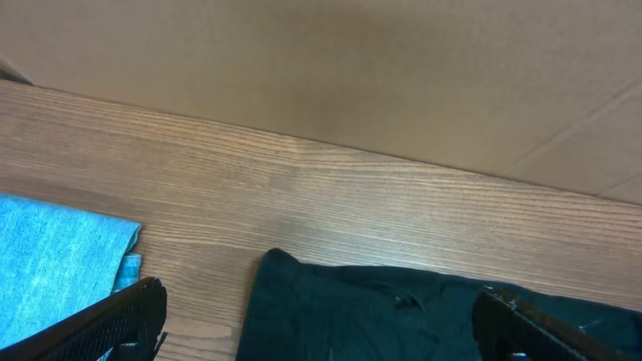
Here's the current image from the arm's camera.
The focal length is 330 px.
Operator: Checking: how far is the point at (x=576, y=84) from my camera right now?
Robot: 29.6 cm
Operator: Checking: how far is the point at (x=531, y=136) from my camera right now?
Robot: 37.2 cm
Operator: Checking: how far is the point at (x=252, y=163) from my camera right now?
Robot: 44.0 cm
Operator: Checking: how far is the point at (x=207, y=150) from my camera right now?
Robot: 44.3 cm
